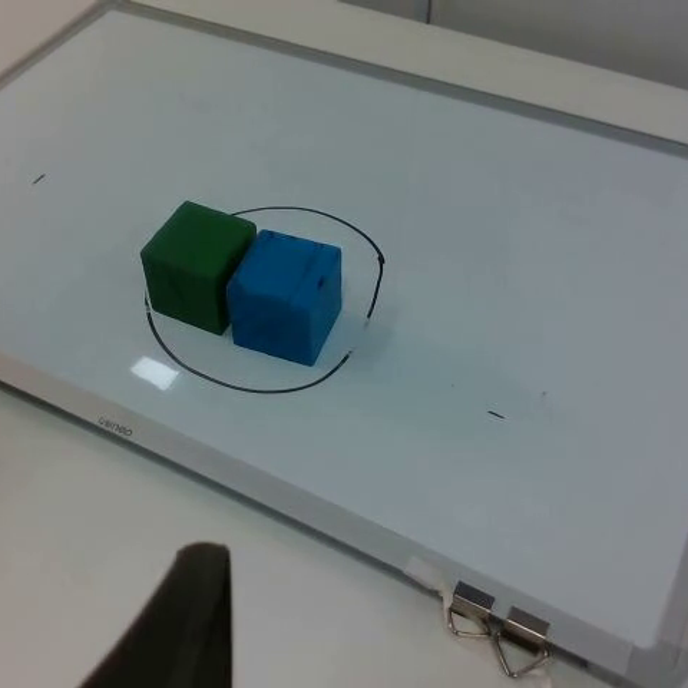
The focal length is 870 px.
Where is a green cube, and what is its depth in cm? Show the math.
Position in the image: (194, 263)
Opposite edges: (175, 319), (210, 208)
Size in the image = √((210 − 175)² + (319 − 208)²) = 116 px
Real size ≈ 6.9 cm
Distance from the camera = focal length × real size ÷ size in the image = 870 × 6.9 ÷ 116 = 51.8 cm
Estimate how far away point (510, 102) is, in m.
0.66
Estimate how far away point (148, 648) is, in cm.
8.9
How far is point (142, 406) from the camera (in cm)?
49.0
